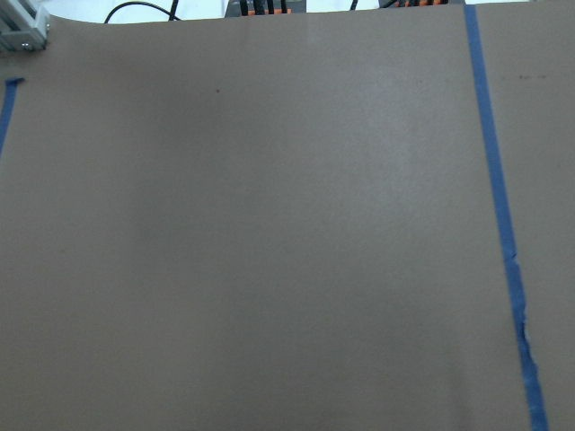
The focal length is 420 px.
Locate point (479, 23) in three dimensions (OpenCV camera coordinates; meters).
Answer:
(0.162, -0.162, 0.352)

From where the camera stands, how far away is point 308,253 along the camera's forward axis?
0.299m

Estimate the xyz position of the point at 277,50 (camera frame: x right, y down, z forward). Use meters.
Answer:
(-0.010, -0.141, 0.359)

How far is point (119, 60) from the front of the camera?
0.369 metres

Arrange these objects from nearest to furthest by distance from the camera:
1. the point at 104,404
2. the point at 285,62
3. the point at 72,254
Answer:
1. the point at 104,404
2. the point at 72,254
3. the point at 285,62

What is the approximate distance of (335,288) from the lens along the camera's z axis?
28.9cm

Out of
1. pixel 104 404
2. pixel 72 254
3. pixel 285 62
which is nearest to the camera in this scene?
pixel 104 404

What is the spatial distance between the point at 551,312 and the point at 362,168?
16.0cm

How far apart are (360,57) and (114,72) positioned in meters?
0.214

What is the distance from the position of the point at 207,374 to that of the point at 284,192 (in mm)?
139

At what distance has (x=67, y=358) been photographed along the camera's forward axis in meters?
0.287

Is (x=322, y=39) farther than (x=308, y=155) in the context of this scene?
Yes

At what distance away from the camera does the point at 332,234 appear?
302 mm

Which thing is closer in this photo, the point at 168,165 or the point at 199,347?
the point at 199,347

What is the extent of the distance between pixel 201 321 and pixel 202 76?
0.205 metres

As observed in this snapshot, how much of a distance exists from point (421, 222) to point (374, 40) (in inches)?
6.51

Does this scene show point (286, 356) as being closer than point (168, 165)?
Yes

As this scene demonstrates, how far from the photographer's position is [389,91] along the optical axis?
33.8 centimetres

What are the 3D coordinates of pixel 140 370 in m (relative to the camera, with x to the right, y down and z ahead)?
(-0.100, 0.106, 0.281)

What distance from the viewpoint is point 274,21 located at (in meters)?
0.370

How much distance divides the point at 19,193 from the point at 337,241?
0.256 metres

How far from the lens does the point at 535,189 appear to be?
0.988 ft

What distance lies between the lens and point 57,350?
0.290m
